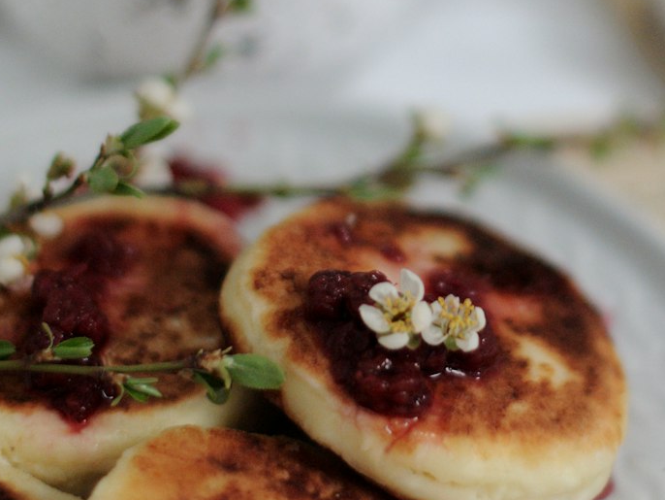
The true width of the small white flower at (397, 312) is 0.011 meters.
